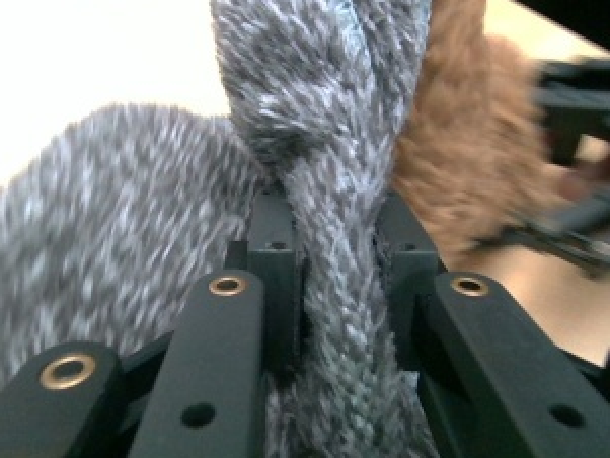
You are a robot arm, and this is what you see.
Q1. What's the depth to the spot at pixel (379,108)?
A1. approx. 10 cm

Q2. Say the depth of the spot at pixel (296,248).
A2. approx. 9 cm

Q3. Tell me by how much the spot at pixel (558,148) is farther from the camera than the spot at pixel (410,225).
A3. approx. 13 cm

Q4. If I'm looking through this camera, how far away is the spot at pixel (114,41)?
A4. approx. 32 cm

